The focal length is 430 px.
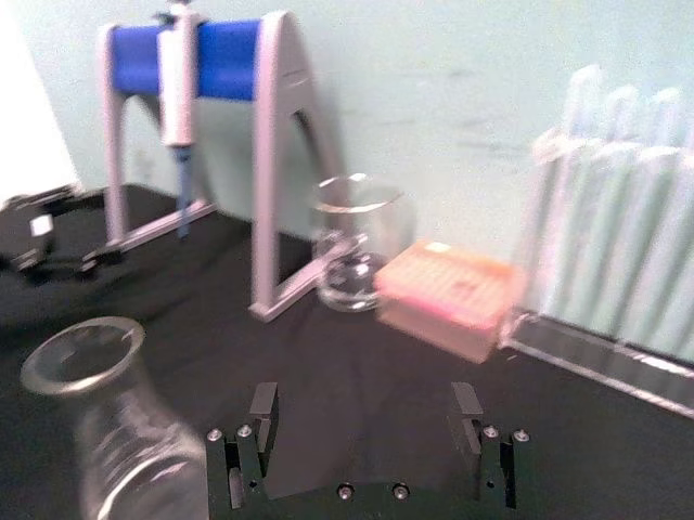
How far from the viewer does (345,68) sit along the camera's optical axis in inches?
17.09

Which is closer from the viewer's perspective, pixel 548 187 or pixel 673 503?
pixel 673 503

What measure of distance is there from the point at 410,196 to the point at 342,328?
158mm

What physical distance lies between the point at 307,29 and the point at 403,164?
17.2 centimetres

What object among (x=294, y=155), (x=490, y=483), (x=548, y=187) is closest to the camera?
(x=490, y=483)

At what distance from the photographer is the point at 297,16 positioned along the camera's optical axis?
0.440 metres

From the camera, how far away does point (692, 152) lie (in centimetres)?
27.2

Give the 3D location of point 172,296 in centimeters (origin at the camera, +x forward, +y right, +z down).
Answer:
(47.9, -19.3, 4.1)

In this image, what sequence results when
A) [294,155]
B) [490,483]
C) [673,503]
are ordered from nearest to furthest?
[490,483] → [673,503] → [294,155]

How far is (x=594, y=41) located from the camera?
0.980ft

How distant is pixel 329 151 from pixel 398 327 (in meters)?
0.193

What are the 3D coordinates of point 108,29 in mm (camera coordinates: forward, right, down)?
(493, -274, -269)

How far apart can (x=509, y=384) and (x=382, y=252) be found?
0.160 metres

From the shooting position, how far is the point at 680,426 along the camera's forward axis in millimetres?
300

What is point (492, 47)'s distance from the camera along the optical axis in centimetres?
34.0

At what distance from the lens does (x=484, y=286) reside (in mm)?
378

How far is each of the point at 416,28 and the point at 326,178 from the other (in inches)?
6.56

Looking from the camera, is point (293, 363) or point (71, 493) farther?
point (293, 363)

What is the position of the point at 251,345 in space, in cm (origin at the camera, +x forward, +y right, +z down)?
(40.2, -8.8, 8.0)

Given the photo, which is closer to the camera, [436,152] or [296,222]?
[436,152]

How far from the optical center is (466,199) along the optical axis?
0.416 metres

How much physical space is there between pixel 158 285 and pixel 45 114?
733 millimetres

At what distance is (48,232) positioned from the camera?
0.354m
